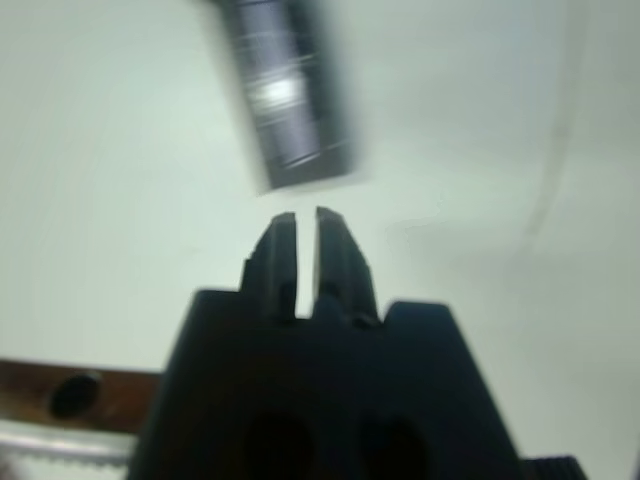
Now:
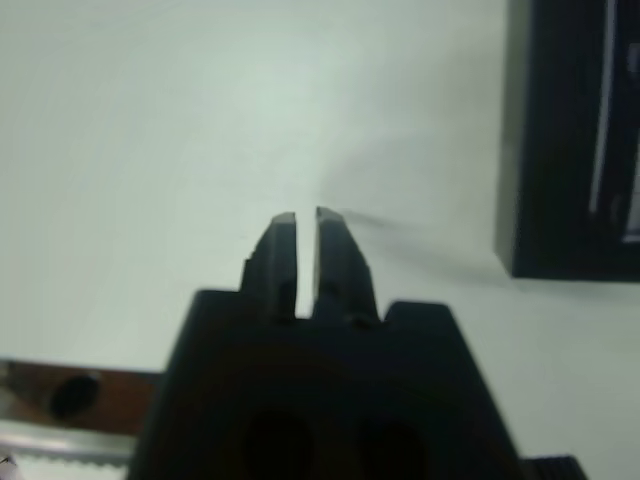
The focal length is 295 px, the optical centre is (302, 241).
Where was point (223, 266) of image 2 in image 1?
[139, 232]
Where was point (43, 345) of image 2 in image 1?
[18, 335]
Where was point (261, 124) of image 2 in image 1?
[146, 140]
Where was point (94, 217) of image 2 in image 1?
[50, 218]
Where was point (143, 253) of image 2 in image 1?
[87, 236]
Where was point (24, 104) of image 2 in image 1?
out of view
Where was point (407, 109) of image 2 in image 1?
[215, 124]
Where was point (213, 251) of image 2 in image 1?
[132, 223]
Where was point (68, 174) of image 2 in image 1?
[28, 191]
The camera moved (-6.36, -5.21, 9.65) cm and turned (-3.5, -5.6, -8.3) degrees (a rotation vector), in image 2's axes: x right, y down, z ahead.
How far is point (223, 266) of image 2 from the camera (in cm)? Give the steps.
Same point in image 1: (139, 232)
Lens distortion: small
Without the rotation = (139, 232) rotated by (3.5, 5.6, 8.3) degrees = (178, 194)
Disparity in y = 194 - 266 = -72 px
Pixels from centre = 194 - 241 = -47 px
Depth = (focal length * move down - pixels from centre * move ahead) / disparity = (295 * (-5.21) - (-47) * 9.65) / (-72) = (-1536.95 - (-453.55)) / (-72) = -1083.4 / (-72) = 15.0 cm
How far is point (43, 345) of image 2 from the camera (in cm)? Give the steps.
Same point in image 1: (18, 335)
Lens distortion: too large to triangulate
Depth by eye ~ 25.7 cm
